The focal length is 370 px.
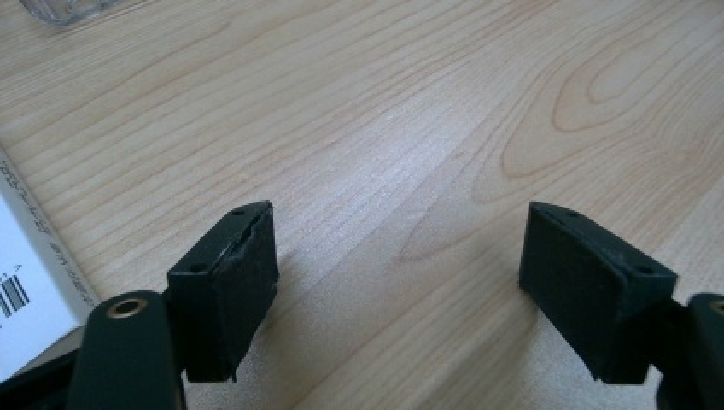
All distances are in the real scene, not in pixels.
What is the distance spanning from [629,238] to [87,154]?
0.177 m

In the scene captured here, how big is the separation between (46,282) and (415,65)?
136mm

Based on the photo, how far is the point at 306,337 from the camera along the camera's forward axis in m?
0.097

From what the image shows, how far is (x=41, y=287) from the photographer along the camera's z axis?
87 mm

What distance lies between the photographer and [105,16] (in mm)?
164

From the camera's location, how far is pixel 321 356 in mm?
94

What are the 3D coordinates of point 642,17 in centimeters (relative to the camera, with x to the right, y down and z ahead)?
(12.4, -8.3, 16.3)

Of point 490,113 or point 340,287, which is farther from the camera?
point 490,113

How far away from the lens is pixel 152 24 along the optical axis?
16.2 cm

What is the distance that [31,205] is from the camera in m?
0.111

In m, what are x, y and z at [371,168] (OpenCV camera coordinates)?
(0.003, -0.012, 0.123)

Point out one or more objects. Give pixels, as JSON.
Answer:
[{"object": "barcode", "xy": [11, 296]}]

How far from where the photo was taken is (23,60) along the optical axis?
15.0 centimetres

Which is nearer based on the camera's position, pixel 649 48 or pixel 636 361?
pixel 636 361

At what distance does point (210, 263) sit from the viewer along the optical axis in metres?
0.063

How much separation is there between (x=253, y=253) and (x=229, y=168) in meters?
0.056

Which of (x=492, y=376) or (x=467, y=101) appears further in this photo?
(x=467, y=101)
